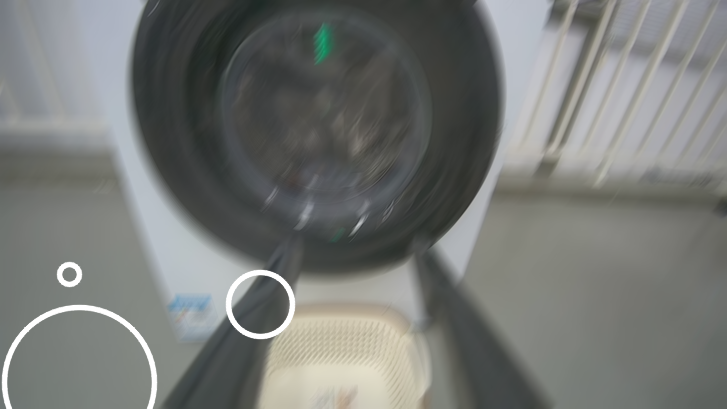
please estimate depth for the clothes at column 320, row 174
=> Close to 43.2 cm.
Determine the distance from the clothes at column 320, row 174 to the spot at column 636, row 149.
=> 170.2 cm or so.
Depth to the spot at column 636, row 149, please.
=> The camera is 132.5 cm from the spot at column 636, row 149.
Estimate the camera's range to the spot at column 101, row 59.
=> It's 30.5 cm away.
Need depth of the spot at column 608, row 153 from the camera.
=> Looks like 130.5 cm.
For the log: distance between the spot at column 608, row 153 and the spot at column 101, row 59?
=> Looks like 180.3 cm.
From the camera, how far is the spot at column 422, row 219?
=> The camera is 42.4 cm from the spot at column 422, row 219.
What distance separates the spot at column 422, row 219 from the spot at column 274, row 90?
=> Roughly 28.0 cm in a straight line.
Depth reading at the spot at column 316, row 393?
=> Roughly 49.0 cm.
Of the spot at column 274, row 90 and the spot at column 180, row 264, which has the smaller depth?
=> Should be the spot at column 274, row 90.
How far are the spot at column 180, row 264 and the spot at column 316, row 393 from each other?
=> Roughly 32.7 cm in a straight line.
